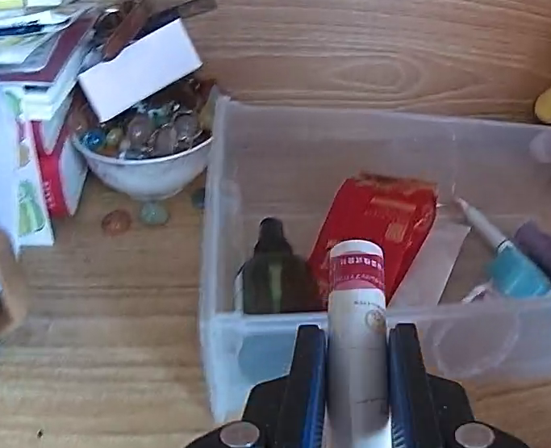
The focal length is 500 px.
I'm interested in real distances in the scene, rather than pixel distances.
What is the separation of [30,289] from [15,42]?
14.2 cm

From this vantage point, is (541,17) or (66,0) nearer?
(66,0)

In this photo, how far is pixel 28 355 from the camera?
0.241 metres

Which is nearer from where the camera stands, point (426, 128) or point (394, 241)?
point (394, 241)

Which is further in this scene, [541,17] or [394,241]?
[541,17]

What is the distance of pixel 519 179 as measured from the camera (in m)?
0.341

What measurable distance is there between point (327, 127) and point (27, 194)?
7.65 inches

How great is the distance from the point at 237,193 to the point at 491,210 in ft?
0.618

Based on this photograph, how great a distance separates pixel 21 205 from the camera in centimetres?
28.8

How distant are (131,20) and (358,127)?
15.5 cm

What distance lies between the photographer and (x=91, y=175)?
35.8 cm

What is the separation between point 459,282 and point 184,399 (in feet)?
0.588

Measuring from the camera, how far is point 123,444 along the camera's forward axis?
8.29 inches

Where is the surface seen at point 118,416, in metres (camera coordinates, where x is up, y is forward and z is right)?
(-0.093, 0.221, -0.079)

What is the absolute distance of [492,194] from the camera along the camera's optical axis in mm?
348

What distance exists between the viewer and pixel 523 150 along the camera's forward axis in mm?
324

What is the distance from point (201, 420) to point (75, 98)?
21.9 cm

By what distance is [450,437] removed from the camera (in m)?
0.076

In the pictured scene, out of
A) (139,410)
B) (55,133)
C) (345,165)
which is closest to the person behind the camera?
(139,410)

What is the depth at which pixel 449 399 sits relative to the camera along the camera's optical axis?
0.088 meters

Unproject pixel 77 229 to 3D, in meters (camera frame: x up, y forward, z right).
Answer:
(-0.004, 0.318, -0.135)

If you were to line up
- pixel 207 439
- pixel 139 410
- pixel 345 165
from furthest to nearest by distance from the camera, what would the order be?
pixel 345 165, pixel 139 410, pixel 207 439

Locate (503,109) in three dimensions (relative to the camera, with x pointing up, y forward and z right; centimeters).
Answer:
(10.8, 41.9, 21.0)
